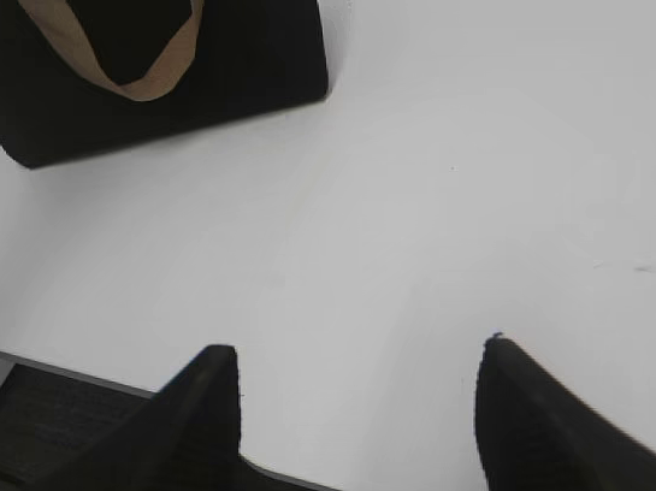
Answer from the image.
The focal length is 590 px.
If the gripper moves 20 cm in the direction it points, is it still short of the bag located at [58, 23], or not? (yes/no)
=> Yes.
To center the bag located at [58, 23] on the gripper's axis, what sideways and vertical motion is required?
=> 19.0 cm to the left, 5.7 cm up.
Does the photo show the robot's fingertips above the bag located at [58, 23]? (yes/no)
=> No.
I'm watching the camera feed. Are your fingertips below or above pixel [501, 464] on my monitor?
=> Above.
